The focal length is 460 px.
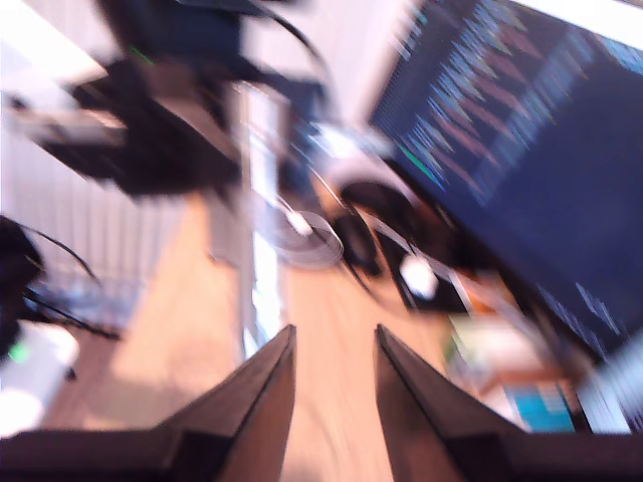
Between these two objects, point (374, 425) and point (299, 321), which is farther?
point (299, 321)

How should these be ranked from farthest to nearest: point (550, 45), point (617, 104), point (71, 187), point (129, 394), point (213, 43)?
point (71, 187)
point (550, 45)
point (617, 104)
point (129, 394)
point (213, 43)

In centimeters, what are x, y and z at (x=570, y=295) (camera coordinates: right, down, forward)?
(30.8, 7.0, 58.4)

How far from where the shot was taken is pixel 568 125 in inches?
22.48

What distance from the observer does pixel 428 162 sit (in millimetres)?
776

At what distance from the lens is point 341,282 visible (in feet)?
2.451

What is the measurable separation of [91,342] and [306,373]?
1.051 metres

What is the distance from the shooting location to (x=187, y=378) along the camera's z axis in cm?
50.7

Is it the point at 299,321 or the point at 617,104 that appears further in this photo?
the point at 299,321

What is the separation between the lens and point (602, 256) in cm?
54.8

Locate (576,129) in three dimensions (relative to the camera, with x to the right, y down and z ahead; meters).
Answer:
(0.304, -0.137, 0.563)

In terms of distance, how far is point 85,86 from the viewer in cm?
30.3

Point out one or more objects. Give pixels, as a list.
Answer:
- pointer (246, 251)

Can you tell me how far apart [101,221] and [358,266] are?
2.576 ft

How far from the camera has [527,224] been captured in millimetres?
627

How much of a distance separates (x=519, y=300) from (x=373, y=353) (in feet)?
0.958

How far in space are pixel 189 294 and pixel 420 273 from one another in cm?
37.8

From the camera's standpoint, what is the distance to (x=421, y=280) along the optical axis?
0.763m
